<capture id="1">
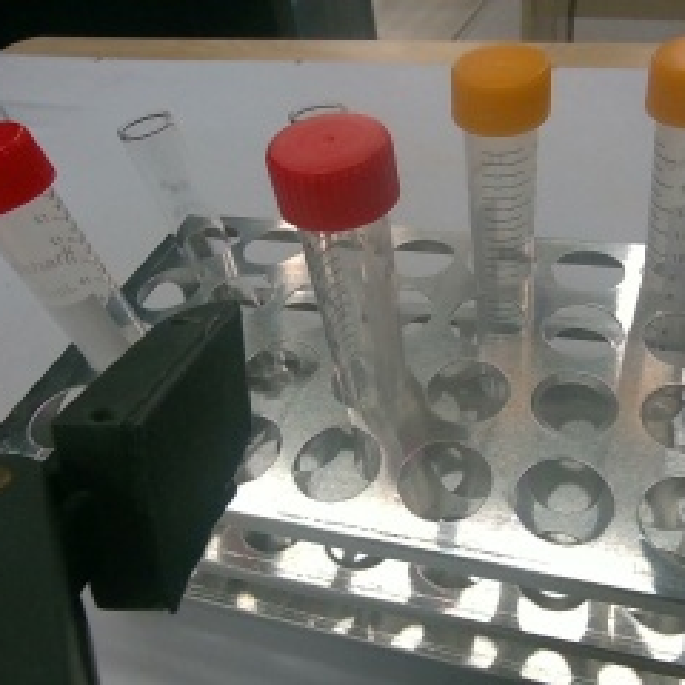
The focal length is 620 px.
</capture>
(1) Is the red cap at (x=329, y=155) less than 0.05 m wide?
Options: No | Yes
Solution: Yes
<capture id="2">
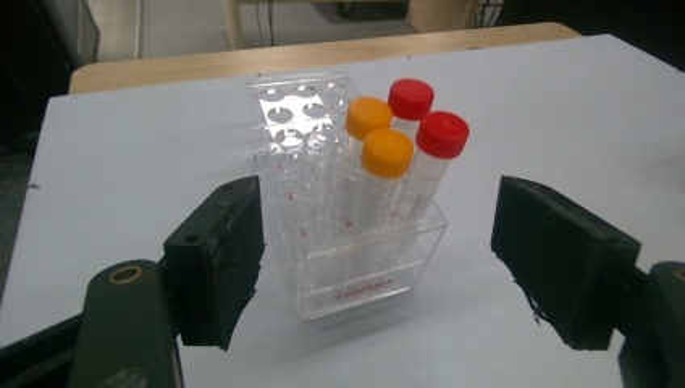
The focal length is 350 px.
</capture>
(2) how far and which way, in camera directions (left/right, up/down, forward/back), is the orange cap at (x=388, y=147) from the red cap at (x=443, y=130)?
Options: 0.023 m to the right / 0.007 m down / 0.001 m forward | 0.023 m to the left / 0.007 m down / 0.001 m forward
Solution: 0.023 m to the left / 0.007 m down / 0.001 m forward
